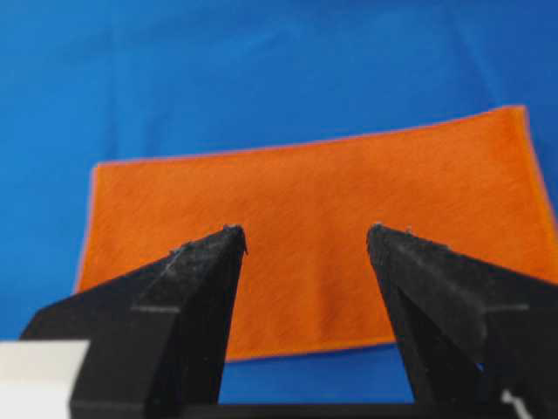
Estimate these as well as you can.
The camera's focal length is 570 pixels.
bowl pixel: Not visible.
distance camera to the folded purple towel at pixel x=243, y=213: Not visible.
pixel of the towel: x=305, y=219
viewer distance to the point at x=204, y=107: 44.2 cm.
